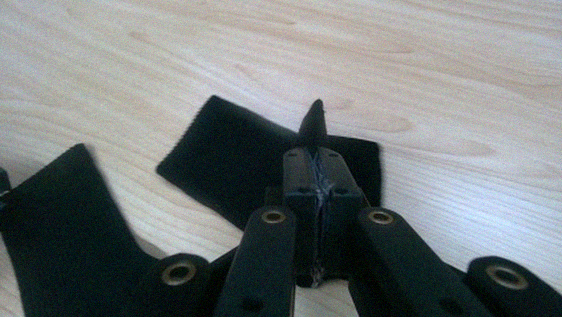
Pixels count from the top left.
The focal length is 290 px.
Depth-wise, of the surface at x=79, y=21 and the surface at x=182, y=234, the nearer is the surface at x=182, y=234.
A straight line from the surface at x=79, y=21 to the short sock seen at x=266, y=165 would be 255 millimeters long.
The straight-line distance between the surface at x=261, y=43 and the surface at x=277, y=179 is 123 millimeters.
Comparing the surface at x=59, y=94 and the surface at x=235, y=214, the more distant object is the surface at x=59, y=94.
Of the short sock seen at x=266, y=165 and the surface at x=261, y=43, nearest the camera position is the short sock seen at x=266, y=165.
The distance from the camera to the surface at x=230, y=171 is 193 millimeters.
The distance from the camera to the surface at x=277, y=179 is 186 millimeters.
